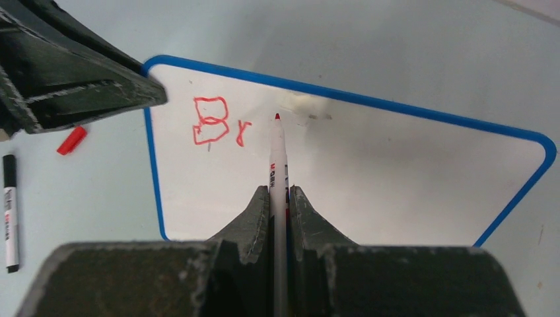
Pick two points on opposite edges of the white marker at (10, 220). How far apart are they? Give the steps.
Real size ≈ 14.1 cm
Edge pixels: (8, 154), (13, 272)
Size in the image = √((13 − 8)² + (272 − 154)²) = 118 px
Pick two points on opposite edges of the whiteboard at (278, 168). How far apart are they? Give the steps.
Real size ≈ 29.2 cm
Edge pixels: (148, 143), (507, 214)
Size in the image = √((507 − 148)² + (214 − 143)²) = 366 px
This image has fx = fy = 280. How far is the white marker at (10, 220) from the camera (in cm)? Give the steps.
Depth = focal length × real size ÷ size in the image = 280 × 14.1 ÷ 118 = 33.5 cm
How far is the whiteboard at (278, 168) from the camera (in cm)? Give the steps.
Depth = focal length × real size ÷ size in the image = 280 × 29.2 ÷ 366 = 22.3 cm
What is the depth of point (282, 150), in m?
0.147
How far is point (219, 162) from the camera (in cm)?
23.7
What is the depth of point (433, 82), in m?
0.383
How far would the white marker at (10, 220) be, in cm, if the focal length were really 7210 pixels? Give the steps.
Depth = focal length × real size ÷ size in the image = 7210 × 14.1 ÷ 118 = 861.5 cm
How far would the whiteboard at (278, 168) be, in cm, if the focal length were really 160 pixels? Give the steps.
Depth = focal length × real size ÷ size in the image = 160 × 29.2 ÷ 366 = 12.8 cm
